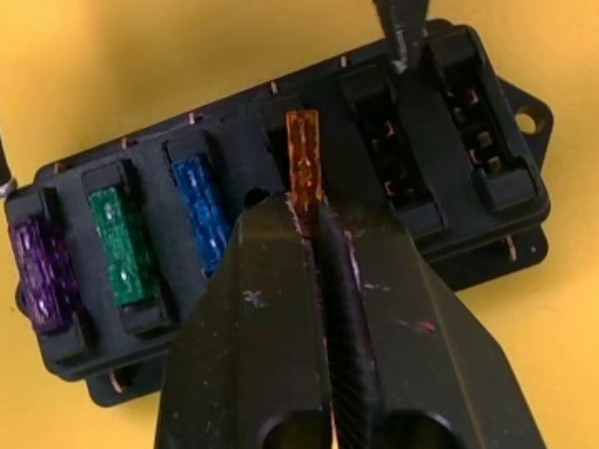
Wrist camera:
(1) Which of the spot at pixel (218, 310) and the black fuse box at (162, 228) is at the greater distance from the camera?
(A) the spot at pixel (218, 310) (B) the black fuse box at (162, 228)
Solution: B
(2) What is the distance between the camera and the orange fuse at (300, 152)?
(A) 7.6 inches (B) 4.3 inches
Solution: B
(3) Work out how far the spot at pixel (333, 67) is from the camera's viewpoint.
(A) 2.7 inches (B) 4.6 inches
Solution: B
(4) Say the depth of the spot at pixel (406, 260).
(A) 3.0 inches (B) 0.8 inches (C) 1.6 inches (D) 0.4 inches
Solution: A
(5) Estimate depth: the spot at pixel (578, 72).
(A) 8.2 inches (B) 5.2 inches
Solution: B
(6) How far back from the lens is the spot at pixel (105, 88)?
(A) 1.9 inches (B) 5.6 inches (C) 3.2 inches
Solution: B
